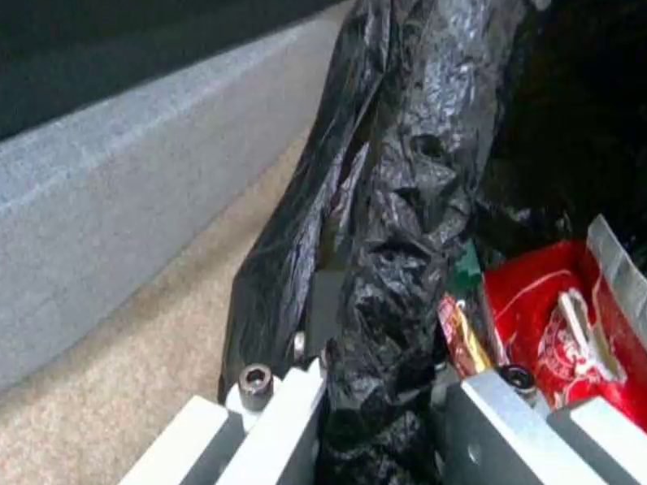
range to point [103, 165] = 34 cm
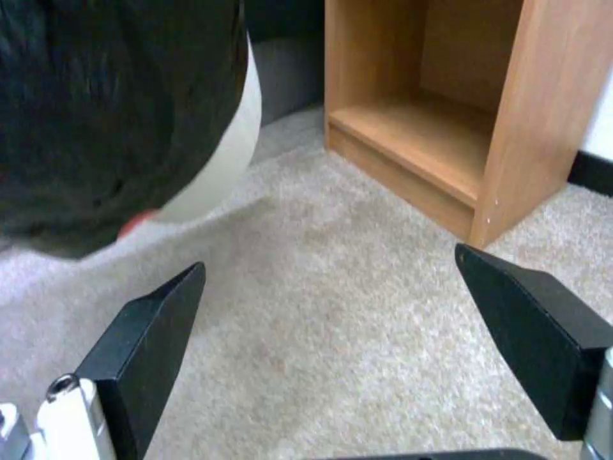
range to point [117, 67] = 15 cm
